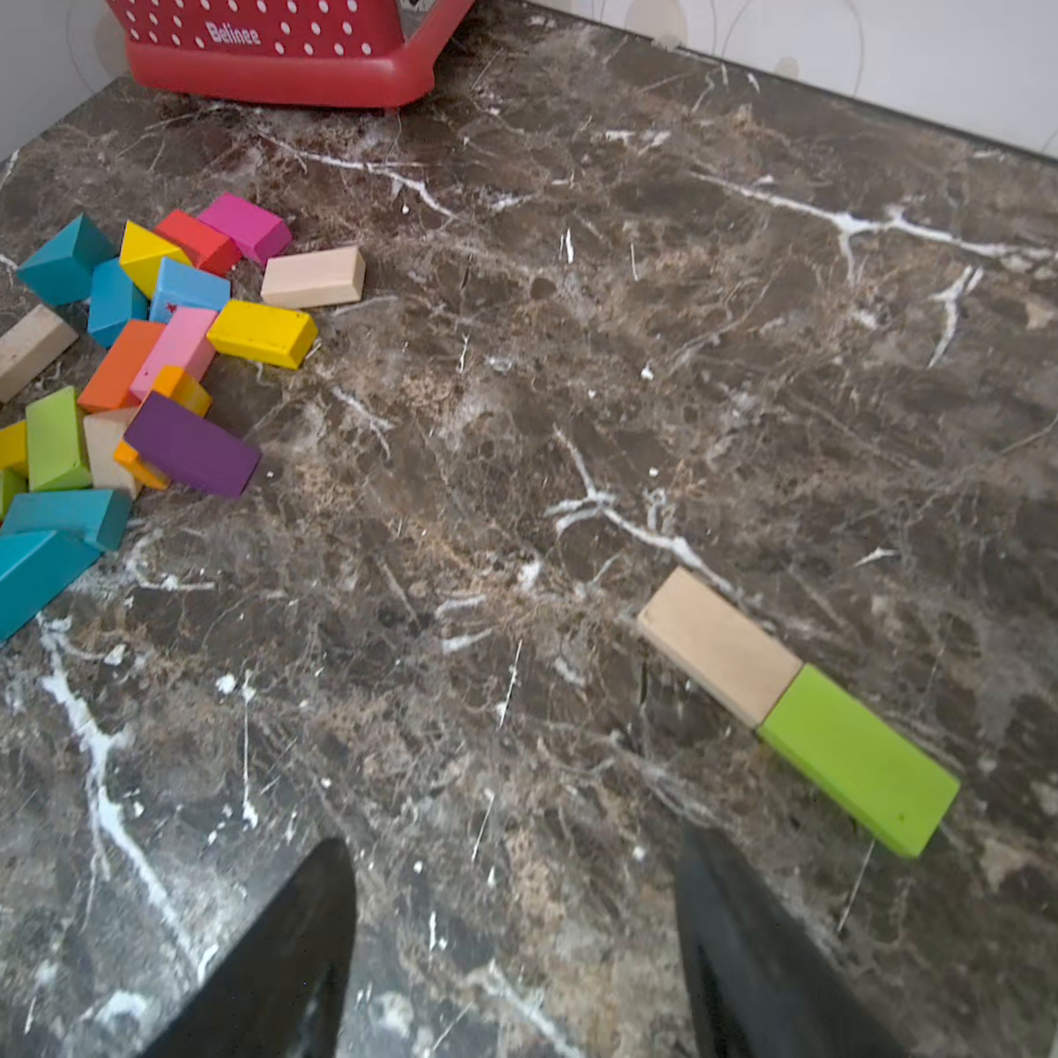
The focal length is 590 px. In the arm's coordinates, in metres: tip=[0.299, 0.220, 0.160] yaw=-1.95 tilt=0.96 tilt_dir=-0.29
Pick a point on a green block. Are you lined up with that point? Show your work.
Green block: pixel (856, 759)
Where the gripper would land if lowered straight down: (567, 866)
Error right in the picture: about 0.106 m
Error up in the picture: about 0.032 m
Picture right, in the arm's axes = (cos(yaw), sin(yaw)) = (cos(-1.95), sin(-1.95)) = (-0.370, -0.929)
Picture up, in the arm's axes = (-sin(yaw), cos(yaw)) = (0.929, -0.370)
Move = error right * picture right + error up * picture up = 0.106 * (-0.370, -0.929) + 0.032 * (0.929, -0.370) = (-0.009, -0.110) m
Target = tip + move = (0.299, 0.220) + (-0.009, -0.110) = (0.290, 0.110) m
Length of the move = sqrt((-0.009)^2 + (-0.110)^2) = 0.110 m
Lined up (within 0.02 m)? 0.110 >= 0.02, so no
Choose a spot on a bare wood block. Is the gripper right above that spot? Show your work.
Bare wood block: pixel (716, 644)
Where the gripper would land if lowered straight down: (567, 866)
Error right in the picture: about 0.062 m
Error up in the picture: about 0.073 m
Picture right, in the arm's axes = (cos(yaw), sin(yaw)) = (cos(-1.95), sin(-1.95)) = (-0.370, -0.929)
Picture up, in the arm's axes = (-sin(yaw), cos(yaw)) = (0.929, -0.370)
Move = error right * picture right + error up * picture up = 0.062 * (-0.370, -0.929) + 0.073 * (0.929, -0.370) = (0.045, -0.085) m
Target = tip + move = (0.299, 0.220) + (0.045, -0.085) = (0.344, 0.135) m
Length of the move = sqrt(0.045^2 + (-0.085)^2) = 0.096 m
Lined up (within 0.02 m)? 0.096 >= 0.02, so no
